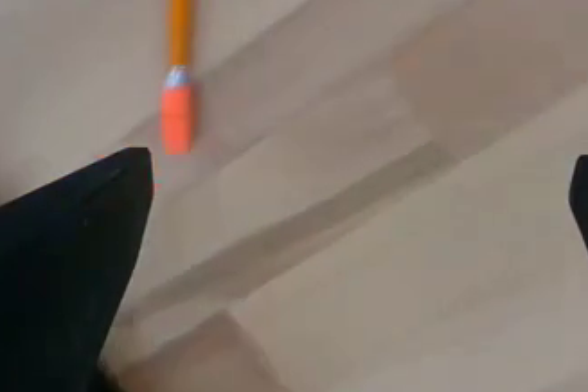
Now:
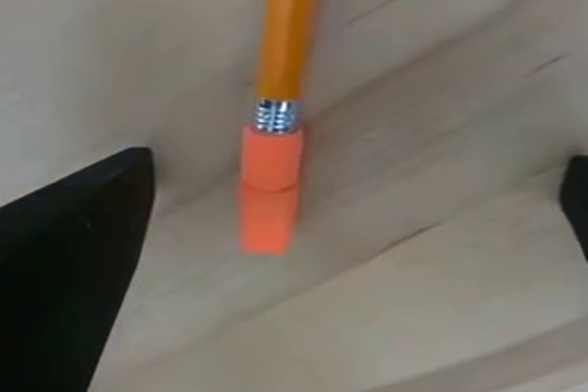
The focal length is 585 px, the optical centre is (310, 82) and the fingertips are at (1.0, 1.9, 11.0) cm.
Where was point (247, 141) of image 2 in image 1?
[163, 90]
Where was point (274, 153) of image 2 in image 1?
[176, 95]
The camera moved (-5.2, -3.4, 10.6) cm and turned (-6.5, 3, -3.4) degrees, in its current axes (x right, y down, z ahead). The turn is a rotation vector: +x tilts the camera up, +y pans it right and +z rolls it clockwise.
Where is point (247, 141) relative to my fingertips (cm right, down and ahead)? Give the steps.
Match in image 1: (163, 90)
Lens distortion: small
With the camera's turn undone = (163, 90) rotated by (6.5, -3, 3.4) degrees = (131, 13)
Disparity in y = 13 - 141 = -128 px
Pixels from centre = 13 - 82 = -69 px
Depth = (focal length × move down - pixels from centre × move ahead) / disparity = (585 × (-3.4) - (-69) × 10.6) / (-128) = (-1989 - (-731.4)) / (-128) = -1257.6 / (-128) = 9.8 cm
Right of the camera = (x - centre x) × depth / focal length = (247 - 310) × 9.8 / 585 = -1.1 cm
Down from the camera = (y - centre y) × depth / focal length = (141 - 82) × 9.8 / 585 = 1.0 cm
From the fingertips = (right, down, depth) - fingertips = (-1.1, 1.0, 9.8) - (1.0, 1.9, 11.0) = (-2.1, -0.9, -1.2) cm
Would closing now pinch that exact spot? maybe
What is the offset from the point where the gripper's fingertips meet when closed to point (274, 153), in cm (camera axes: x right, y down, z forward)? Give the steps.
Match in image 1: (176, 95)
Lens distortion: small
With the camera's turn undone = (176, 95) rotated by (6.5, -3, 3.4) degrees = (144, 19)
Disparity in y = 19 - 153 = -134 px
Pixels from centre = 19 - 82 = -63 px
Depth = (focal length × move down - pixels from centre × move ahead) / disparity = (585 × (-3.4) - (-63) × 10.6) / (-134) = (-1989 - (-667.8)) / (-134) = -1321.2 / (-134) = 9.9 cm
Right of the camera = (x - centre x) × depth / focal length = (274 - 310) × 9.9 / 585 = -0.6 cm
Down from the camera = (y - centre y) × depth / focal length = (153 - 82) × 9.9 / 585 = 1.2 cm
From the fingertips = (right, down, depth) - fingertips = (-0.6, 1.2, 9.9) - (1.0, 1.9, 11.0) = (-1.6, -0.7, -1.1) cm
Would closing now pinch that exact spot? maybe
